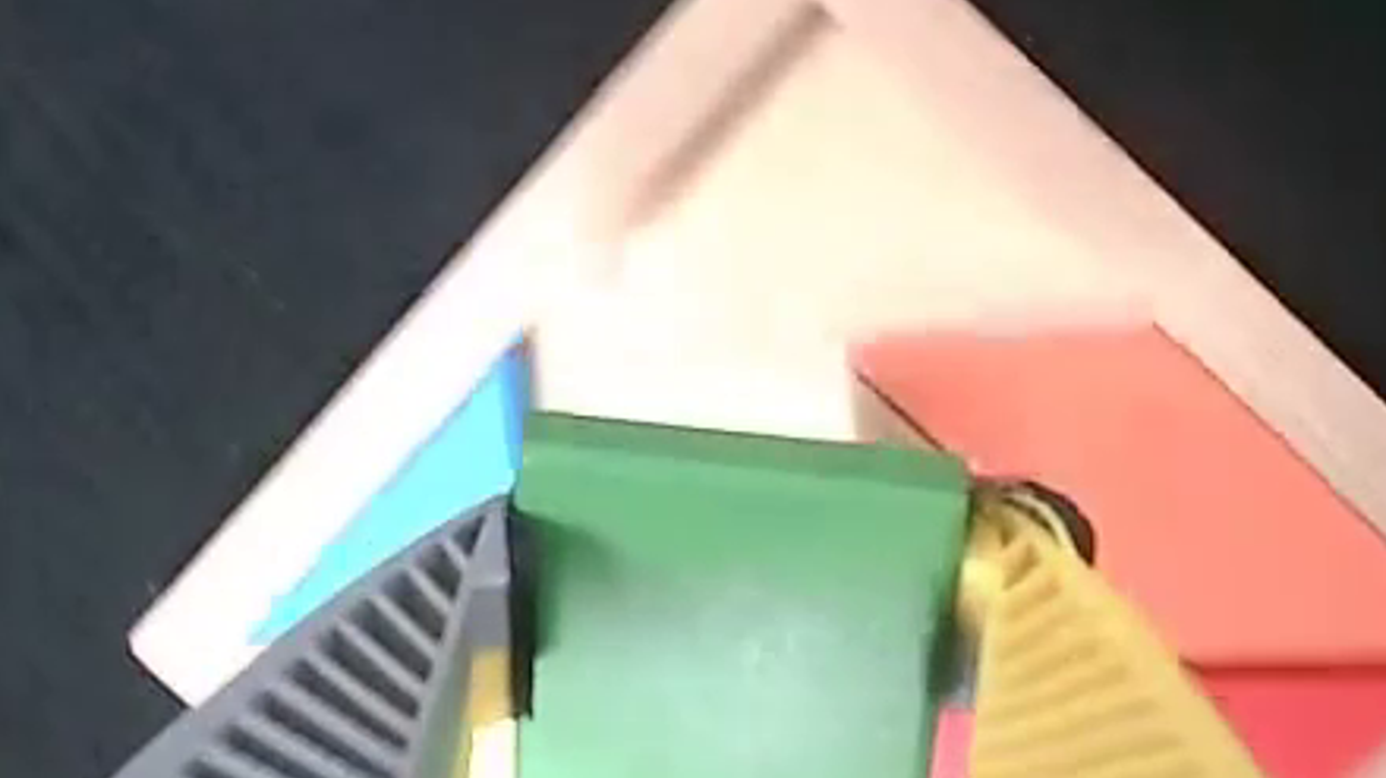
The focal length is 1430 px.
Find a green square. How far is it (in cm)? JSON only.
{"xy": [741, 603], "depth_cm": 12.1}
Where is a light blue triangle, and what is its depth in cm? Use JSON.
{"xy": [467, 461], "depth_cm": 15.9}
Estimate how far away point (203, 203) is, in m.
0.159
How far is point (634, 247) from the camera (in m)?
0.154
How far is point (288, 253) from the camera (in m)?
0.159
